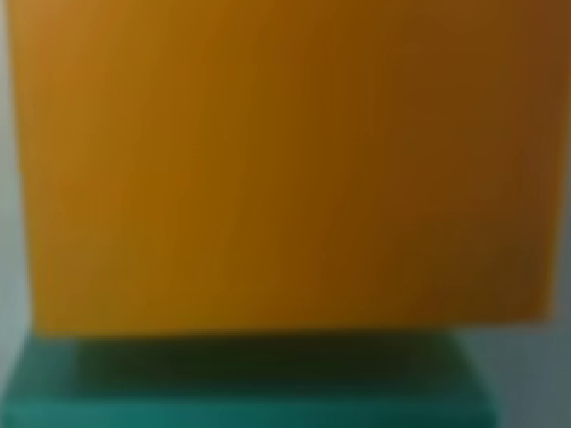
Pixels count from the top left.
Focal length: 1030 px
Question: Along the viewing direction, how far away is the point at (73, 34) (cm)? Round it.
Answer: It's roughly 7 centimetres from the lens.

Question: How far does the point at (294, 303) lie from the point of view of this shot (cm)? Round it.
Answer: Its depth is about 8 centimetres.

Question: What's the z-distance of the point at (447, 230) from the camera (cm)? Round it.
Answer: Approximately 8 centimetres.

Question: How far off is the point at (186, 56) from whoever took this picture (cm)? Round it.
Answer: It's 7 centimetres away.

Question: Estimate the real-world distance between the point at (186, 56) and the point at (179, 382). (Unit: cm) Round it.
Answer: Looks like 3 centimetres.

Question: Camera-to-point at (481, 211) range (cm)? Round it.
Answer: 8 centimetres, roughly.

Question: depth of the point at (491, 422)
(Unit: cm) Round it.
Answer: Around 9 centimetres.

